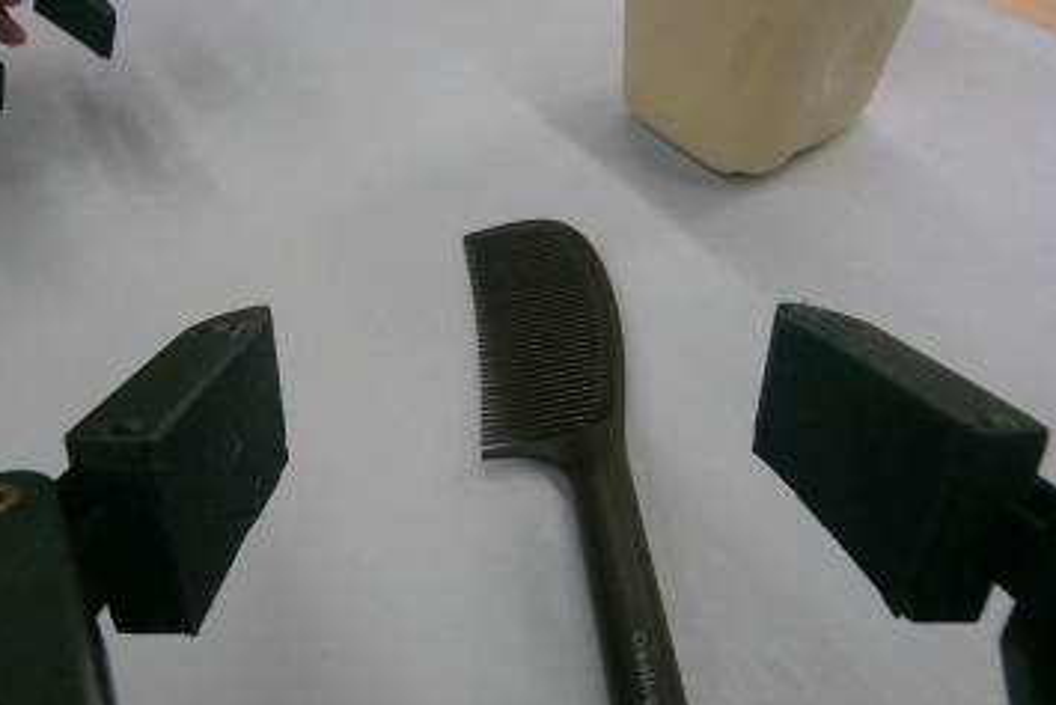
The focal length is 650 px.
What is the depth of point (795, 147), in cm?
25.5
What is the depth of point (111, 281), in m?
0.284
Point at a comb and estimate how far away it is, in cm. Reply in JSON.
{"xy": [548, 319], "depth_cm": 23.1}
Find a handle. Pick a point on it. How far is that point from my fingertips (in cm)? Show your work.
Where the fingertips would meet: pixel (525, 406), depth ≈ 11.2 cm
Handle: pixel (641, 661), depth ≈ 15.6 cm
Forward = object depth - fingertip depth = 15.6 - 11.2 = 4.4 cm
Right of the fingertips ≈ 3.2 cm
Down from the fingertips ≈ 6.5 cm
Distance = sqrt(forward^2 + right^2 + down^2) = sqrt(4.4^2 + 3.2^2 + 6.5^2) = 8.5 cm
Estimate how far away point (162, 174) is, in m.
0.323
